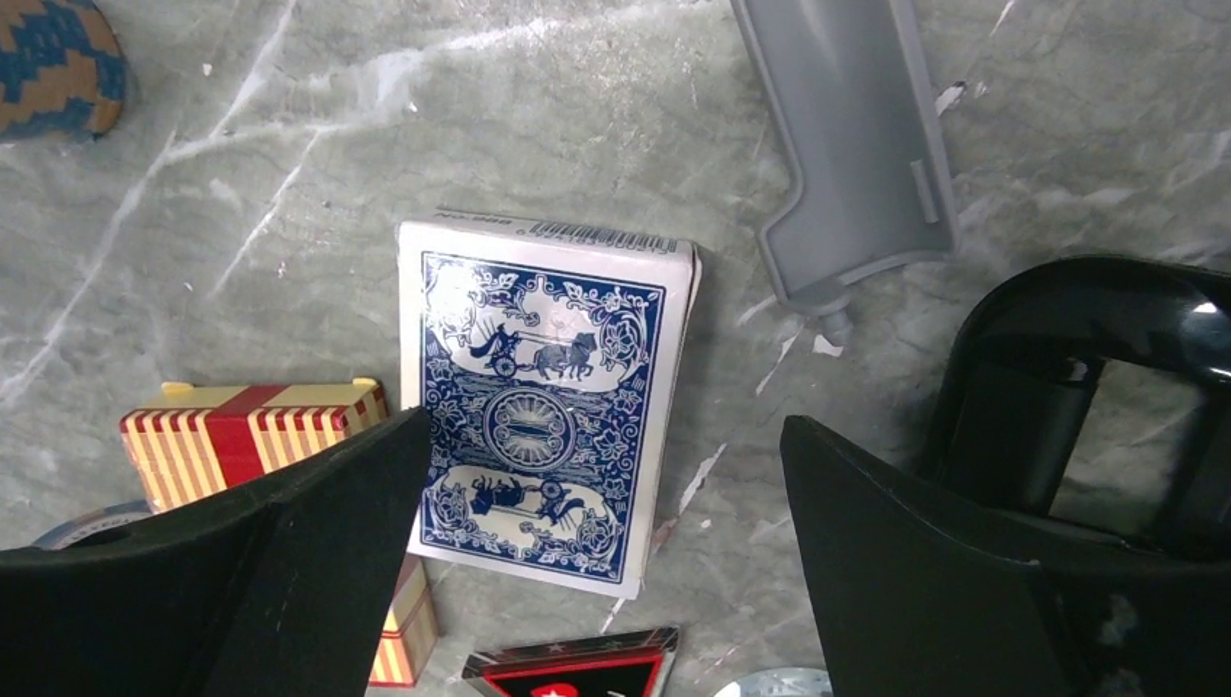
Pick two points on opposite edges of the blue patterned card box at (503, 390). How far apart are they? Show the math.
Actual size ≈ 6.4 cm
Edges: (402, 371), (666, 421)
Size in pixels = √((666 − 402)² + (421 − 371)²) = 269 px
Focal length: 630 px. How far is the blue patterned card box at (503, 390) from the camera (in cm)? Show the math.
Distance from the camera = focal length × actual size / size in pixels = 630 × 6.4 / 269 = 15.0 cm
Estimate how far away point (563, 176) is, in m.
0.148
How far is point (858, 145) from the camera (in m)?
0.128
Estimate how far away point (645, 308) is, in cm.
13.7
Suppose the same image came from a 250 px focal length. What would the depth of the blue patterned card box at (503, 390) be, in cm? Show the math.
Distance from the camera = focal length × actual size / size in pixels = 250 × 6.4 / 269 = 5.9 cm
